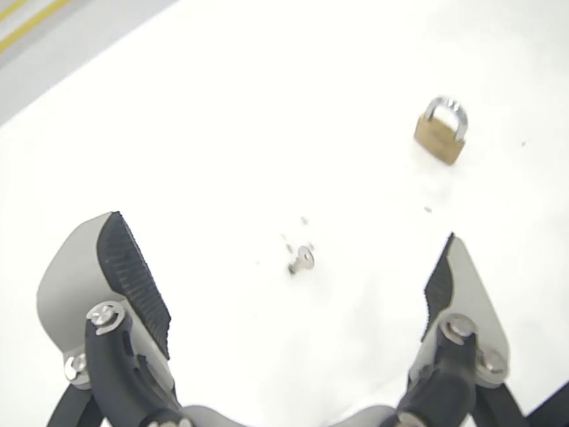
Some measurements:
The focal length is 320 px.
**Question:** width check, the brass padlock vs 28 millimetres: is it wider
**Answer:** Yes

